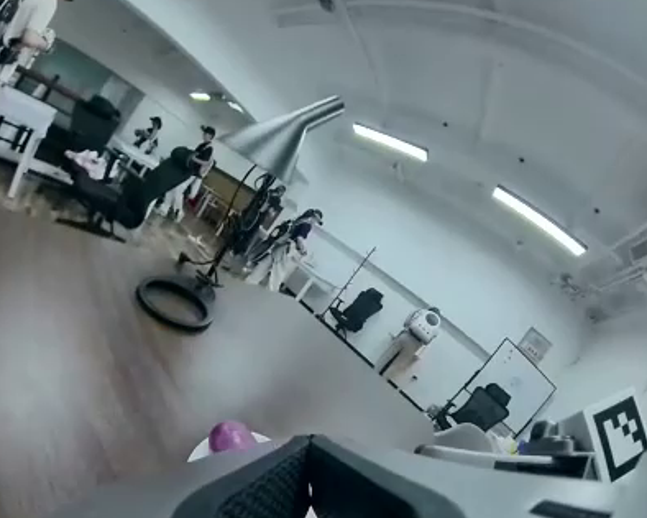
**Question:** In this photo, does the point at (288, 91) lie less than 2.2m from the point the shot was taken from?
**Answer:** no

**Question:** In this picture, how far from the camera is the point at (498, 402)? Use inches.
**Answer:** 91.5in

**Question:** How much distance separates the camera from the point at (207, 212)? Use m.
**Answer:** 5.303m

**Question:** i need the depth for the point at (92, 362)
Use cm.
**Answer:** 18.1cm

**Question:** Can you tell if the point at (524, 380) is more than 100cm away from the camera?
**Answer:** yes

